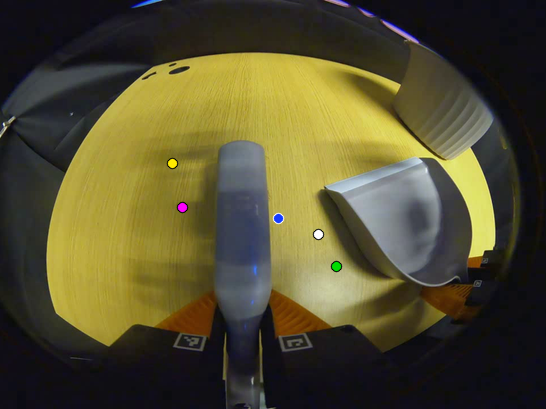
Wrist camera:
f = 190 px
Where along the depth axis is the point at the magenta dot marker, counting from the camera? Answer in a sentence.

Its depth is about 16.8 centimetres.

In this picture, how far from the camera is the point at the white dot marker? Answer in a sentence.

The camera is 17.3 centimetres from the point at the white dot marker.

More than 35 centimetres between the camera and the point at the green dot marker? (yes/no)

no

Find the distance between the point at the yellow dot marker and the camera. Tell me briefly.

18.4 centimetres from the camera.

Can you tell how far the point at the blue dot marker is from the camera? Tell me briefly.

Around 17.5 centimetres.

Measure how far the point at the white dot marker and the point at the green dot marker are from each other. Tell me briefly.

Around 4.2 centimetres.

